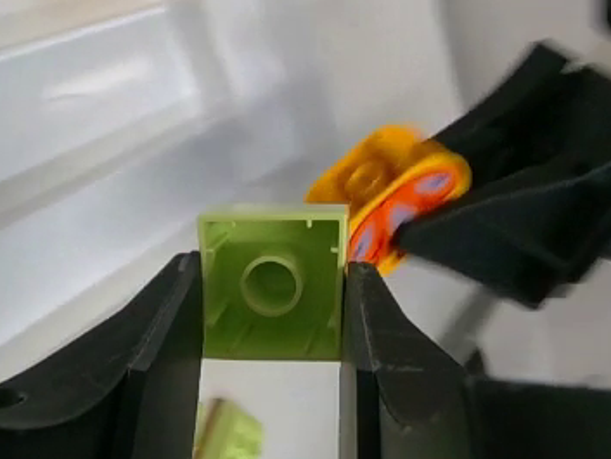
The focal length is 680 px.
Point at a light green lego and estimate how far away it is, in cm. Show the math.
Location: (272, 262)
Endpoints: (273, 208), (273, 359)
Size in the image = 359 − 208 = 151 px
Real size ≈ 3.4 cm
Distance from the camera = focal length × real size ÷ size in the image = 680 × 3.4 ÷ 151 = 15.3 cm
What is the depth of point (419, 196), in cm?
26.6
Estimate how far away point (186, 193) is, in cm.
46.2
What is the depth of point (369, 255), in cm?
26.2
